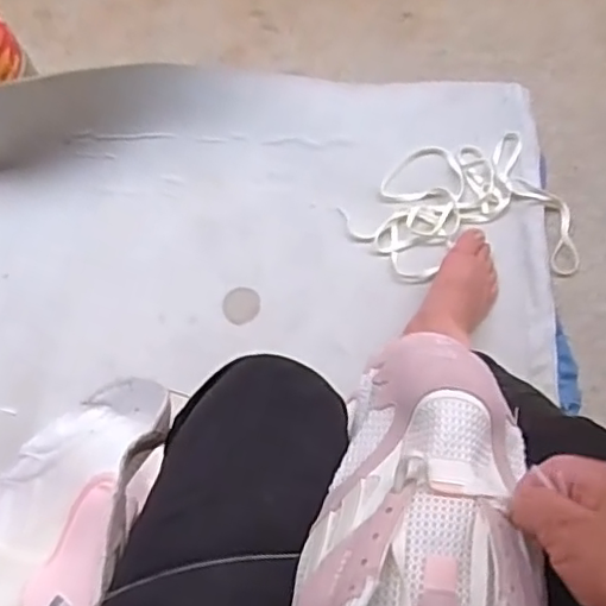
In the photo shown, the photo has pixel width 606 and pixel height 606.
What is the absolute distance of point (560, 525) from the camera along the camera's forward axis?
320 mm

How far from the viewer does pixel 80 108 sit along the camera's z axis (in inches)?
38.77

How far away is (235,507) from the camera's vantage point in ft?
1.26

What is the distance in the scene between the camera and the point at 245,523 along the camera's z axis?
38.2cm

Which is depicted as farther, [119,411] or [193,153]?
[193,153]

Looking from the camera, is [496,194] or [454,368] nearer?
[454,368]

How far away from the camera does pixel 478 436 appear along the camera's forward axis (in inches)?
15.53

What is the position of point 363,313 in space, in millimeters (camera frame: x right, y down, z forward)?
(73, 13, 871)

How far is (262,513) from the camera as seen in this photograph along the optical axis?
0.39m

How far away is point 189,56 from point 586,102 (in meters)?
0.55

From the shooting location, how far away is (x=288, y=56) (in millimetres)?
1078

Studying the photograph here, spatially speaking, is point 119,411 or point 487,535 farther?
point 119,411

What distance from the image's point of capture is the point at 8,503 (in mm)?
505

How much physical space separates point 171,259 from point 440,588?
0.67 metres

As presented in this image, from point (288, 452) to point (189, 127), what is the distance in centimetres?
67.6

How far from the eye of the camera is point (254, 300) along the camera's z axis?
2.962 feet

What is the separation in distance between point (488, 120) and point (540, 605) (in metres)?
0.75

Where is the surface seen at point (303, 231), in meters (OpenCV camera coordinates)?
(0.002, -0.089, 0.927)

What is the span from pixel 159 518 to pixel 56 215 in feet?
2.15

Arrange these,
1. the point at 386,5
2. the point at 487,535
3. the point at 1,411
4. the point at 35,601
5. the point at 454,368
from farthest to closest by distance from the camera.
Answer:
the point at 386,5
the point at 1,411
the point at 35,601
the point at 454,368
the point at 487,535

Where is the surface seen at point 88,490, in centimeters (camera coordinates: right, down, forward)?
(-15.1, 13.2, 50.1)

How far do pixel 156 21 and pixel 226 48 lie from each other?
113 mm

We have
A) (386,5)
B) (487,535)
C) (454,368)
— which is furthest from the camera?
(386,5)
